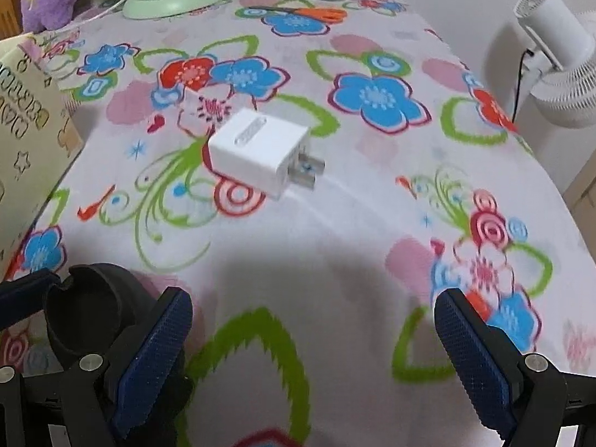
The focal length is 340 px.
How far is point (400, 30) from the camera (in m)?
0.365
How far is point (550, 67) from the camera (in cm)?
50.3
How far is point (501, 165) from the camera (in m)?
0.219
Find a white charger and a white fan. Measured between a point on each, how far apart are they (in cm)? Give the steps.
White charger: pixel (258, 149), depth ~ 17.6 cm
White fan: pixel (582, 75), depth ~ 43.6 cm
Difference across the image ~ 55.2 cm
Depth difference = 43.6 - 17.6 = 26.0 cm
Total distance = sqrt(difference across the image**2 + depth difference**2) = sqrt(55.2**2 + 26.0**2) = 61.0 cm
